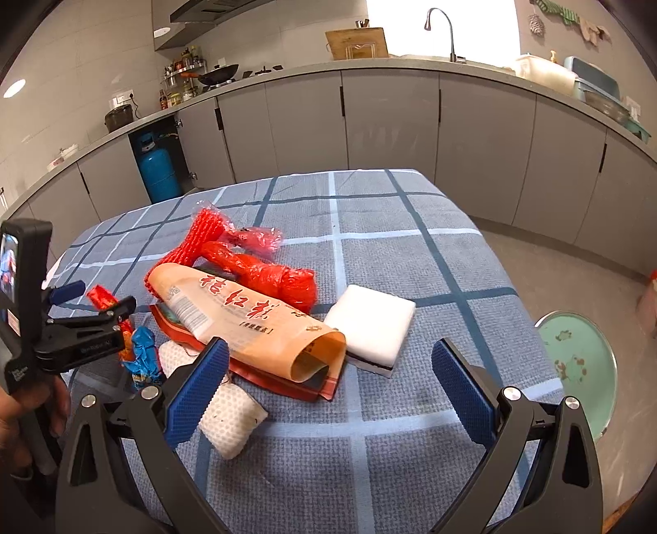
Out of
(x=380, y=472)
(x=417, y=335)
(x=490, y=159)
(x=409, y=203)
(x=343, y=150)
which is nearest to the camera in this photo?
(x=380, y=472)

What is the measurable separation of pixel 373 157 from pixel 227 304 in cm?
112.2

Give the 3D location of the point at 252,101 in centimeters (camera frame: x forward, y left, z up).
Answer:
(111.6, 41.7, 92.4)

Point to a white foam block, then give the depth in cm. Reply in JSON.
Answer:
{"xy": [369, 324], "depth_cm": 17.0}

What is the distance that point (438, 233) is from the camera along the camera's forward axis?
28.2cm

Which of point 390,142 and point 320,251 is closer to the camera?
point 320,251

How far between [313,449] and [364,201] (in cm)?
31.4

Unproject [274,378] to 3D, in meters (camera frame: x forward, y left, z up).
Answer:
(0.152, 0.035, -0.070)

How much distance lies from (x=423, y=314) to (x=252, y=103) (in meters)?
1.416

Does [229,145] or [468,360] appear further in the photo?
[229,145]

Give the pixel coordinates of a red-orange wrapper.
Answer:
[287, 385]

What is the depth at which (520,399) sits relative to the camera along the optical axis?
0.187 feet

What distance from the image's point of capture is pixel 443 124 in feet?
2.798

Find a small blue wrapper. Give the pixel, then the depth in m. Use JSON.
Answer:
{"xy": [143, 357], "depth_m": 0.151}

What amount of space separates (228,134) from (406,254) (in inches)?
59.72

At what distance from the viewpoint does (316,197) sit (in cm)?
37.6

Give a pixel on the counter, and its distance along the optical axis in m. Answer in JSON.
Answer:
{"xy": [390, 63], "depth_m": 0.758}

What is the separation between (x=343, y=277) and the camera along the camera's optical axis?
245 mm

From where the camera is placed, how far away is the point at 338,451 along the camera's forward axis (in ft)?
0.414

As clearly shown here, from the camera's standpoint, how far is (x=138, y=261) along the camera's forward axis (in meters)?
0.313

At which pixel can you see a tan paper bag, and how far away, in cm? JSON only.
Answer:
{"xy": [251, 320], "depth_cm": 15.2}

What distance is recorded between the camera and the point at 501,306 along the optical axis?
0.630 ft
